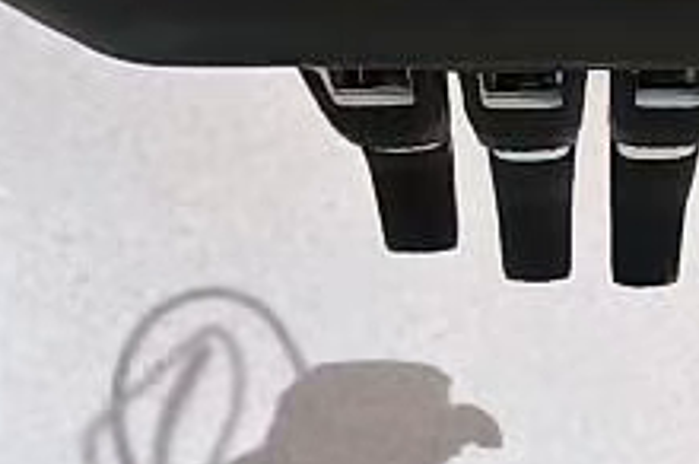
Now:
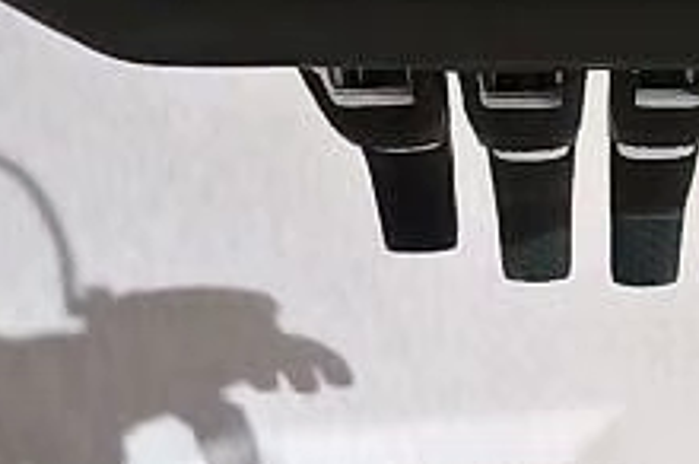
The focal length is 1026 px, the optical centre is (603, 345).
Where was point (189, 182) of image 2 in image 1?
out of view
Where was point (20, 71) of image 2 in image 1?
[300, 400]
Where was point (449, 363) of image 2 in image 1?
out of view
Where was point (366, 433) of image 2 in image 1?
out of view
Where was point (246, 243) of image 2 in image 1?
out of view
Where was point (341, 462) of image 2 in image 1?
out of view
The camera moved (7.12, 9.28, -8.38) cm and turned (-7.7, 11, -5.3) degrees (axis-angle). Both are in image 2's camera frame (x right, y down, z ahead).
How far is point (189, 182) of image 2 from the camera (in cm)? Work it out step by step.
Same point in image 1: out of view, so can't triangulate
Estimated depth ≈ 61.3 cm
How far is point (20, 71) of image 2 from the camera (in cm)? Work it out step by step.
Same point in image 1: (300, 400)
Lens distortion: small
Corrected for the turn = (300, 400) rotated by (7.7, -11, 5.3) degrees = (71, 220)
Parallax in y = 220 − 71 = 149 px
Pixels from centre = 220 − 345 = -125 px
Depth = (focal length × move down − pixels from centre × move ahead) / parallax = (1026 × 9.28 − (-125) × (-8.38)) / 149 = (9521.28 − 1047.5) / 149 = 8473.78 / 149 = 56.9 cm
